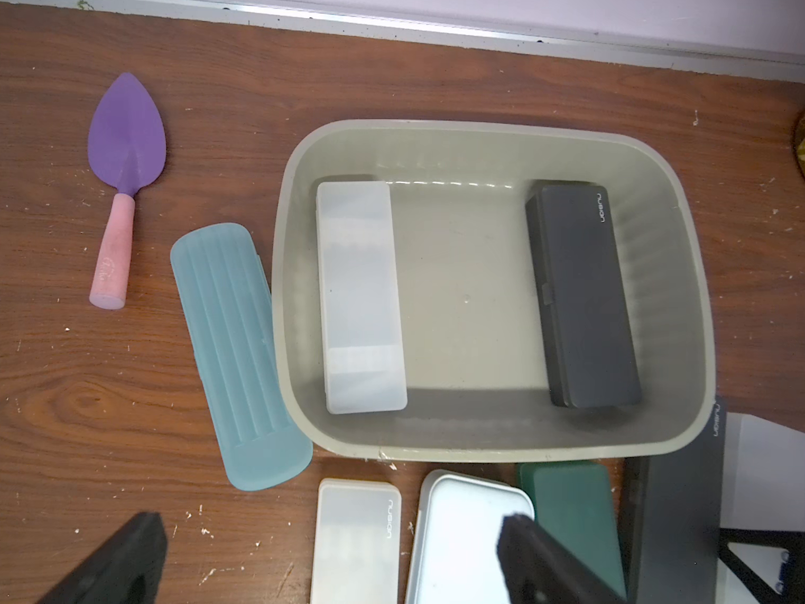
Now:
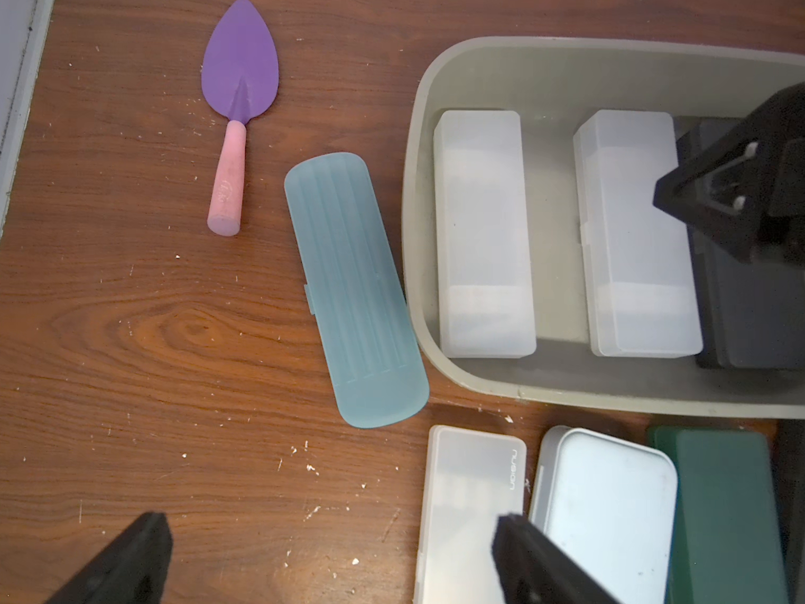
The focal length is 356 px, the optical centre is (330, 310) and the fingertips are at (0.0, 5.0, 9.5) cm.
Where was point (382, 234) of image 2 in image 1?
[267, 299]
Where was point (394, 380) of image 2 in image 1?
[279, 441]
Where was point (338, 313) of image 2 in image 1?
[224, 378]
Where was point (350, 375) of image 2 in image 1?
[237, 439]
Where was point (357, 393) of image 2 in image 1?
[244, 456]
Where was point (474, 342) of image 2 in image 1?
[352, 399]
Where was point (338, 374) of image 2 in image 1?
[225, 439]
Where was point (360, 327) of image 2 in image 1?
[246, 391]
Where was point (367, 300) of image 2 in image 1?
[254, 364]
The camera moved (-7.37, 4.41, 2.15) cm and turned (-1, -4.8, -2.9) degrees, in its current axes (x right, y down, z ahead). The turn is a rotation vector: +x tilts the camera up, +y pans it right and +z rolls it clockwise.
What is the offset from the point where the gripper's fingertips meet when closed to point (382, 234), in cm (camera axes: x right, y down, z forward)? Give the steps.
Match in image 1: (267, 299)
Lens distortion: small
With the camera's turn undone = (267, 299) rotated by (1, 4.8, 2.9) degrees = (298, 291)
Parallax in x = 298 - 382 = -84 px
Pixels from centre = 298 - 330 = -32 px
Depth = (focal length · move right - pixels from centre · move ahead) / parallax = (356 · (-7.37) - (-32) · 2.15) / (-84) = (-2623.72 - (-68.8)) / (-84) = -2554.92 / (-84) = 30.4 cm
Right of the camera ≈ 4.4 cm
Down from the camera ≈ -6.1 cm
From the fingertips = (right, down, depth) - fingertips = (4.4, -6.1, 30.4) - (0.0, 5.0, 9.5) = (4.4, -11.1, 20.9) cm
Would closing now pinch that exact spot? no
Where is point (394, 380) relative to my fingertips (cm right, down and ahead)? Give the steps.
Match in image 1: (279, 441)
Lens distortion: small
With the camera's turn undone = (279, 441) rotated by (1, 4.8, 2.9) degrees = (303, 431)
Parallax in x = 303 - 394 = -91 px
Pixels from centre = 303 - 330 = -27 px
Depth = (focal length · move right - pixels from centre · move ahead) / parallax = (356 · (-7.37) - (-27) · 2.15) / (-91) = (-2623.72 - (-58.05)) / (-91) = -2565.67 / (-91) = 28.2 cm
Right of the camera ≈ 5.0 cm
Down from the camera ≈ 5.2 cm
From the fingertips = (right, down, depth) - fingertips = (5.0, 5.2, 28.2) - (0.0, 5.0, 9.5) = (5.0, 0.2, 18.7) cm
Would closing now pinch that exact spot? no
